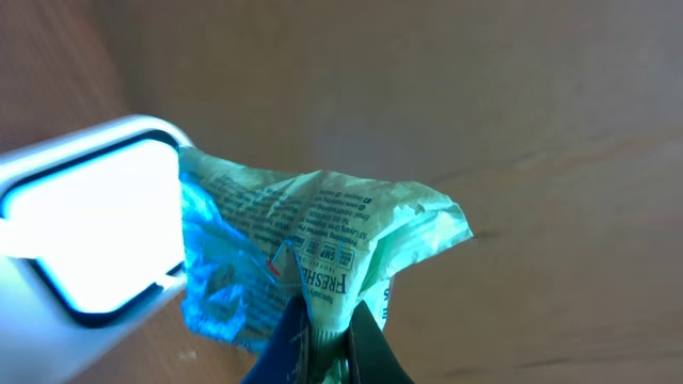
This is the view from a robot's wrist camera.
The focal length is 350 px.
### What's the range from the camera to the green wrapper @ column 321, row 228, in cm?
9.0 centimetres

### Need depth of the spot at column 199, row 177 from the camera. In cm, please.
11.4 centimetres

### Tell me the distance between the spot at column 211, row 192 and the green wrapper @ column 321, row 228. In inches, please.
1.7 inches

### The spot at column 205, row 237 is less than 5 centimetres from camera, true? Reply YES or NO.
NO

